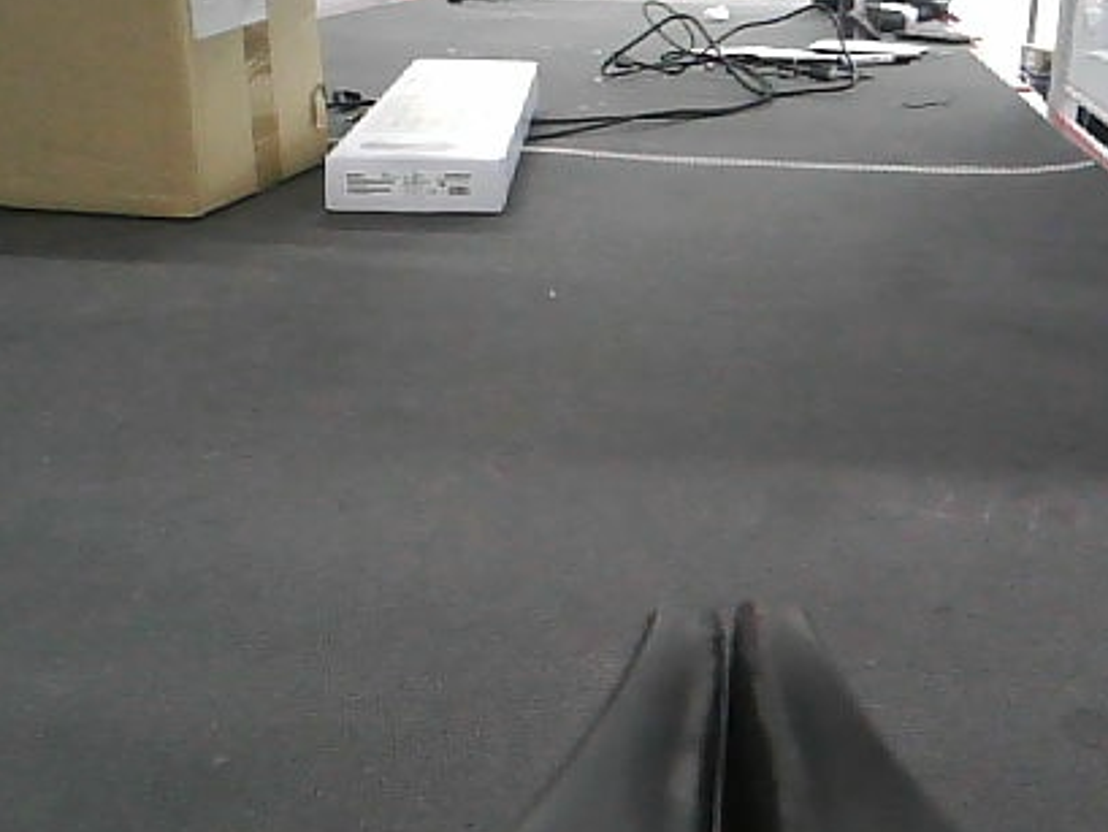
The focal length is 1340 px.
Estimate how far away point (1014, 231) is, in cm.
106.4
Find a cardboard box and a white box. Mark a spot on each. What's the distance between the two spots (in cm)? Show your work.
Cardboard box: at (44, 74), depth ≈ 98.4 cm
White box: at (437, 147), depth ≈ 108.1 cm
Gap in the image plane ≈ 26.5 cm
Depth gap = 108.1 - 98.4 = 9.7 cm
Distance = √(gap in the image plane² + depth gap²) = √(26.5² + 9.7²) = 28.2 cm
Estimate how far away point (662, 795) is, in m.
0.08
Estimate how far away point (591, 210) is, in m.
1.09
